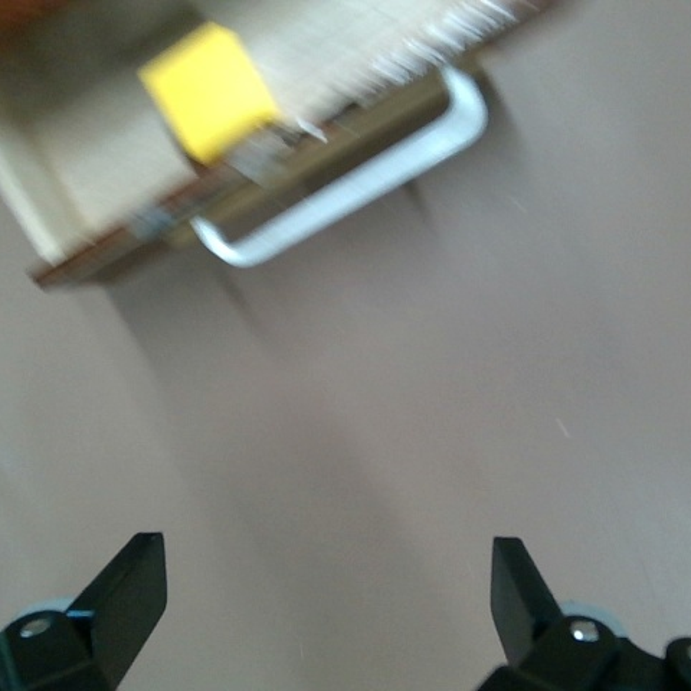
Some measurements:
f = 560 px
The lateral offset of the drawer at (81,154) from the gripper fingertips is 7 in left.
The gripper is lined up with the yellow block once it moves 3 in left and 7 in up.
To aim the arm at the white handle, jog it 2 in right and 6 in up.
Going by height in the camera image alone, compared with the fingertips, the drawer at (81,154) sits higher.
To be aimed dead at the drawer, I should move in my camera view up.
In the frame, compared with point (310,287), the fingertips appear lower.
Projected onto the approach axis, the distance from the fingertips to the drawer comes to 8 in.
